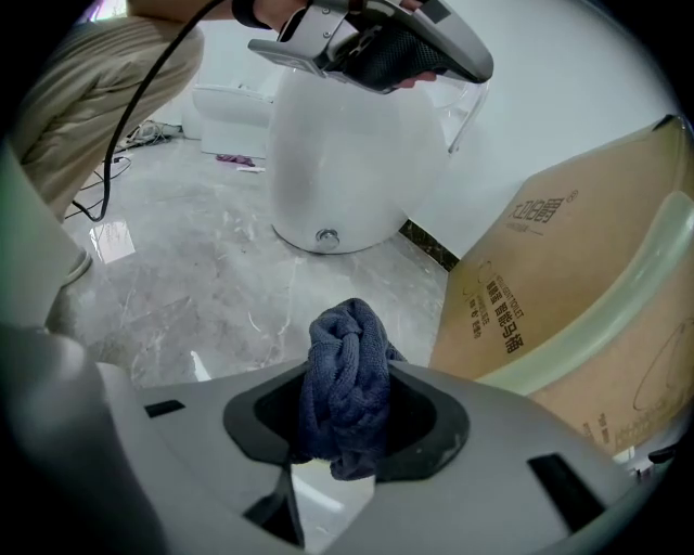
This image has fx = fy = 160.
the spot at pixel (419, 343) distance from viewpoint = 35.9 cm.
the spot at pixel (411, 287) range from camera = 52.6 cm.
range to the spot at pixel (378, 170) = 29.1 cm.
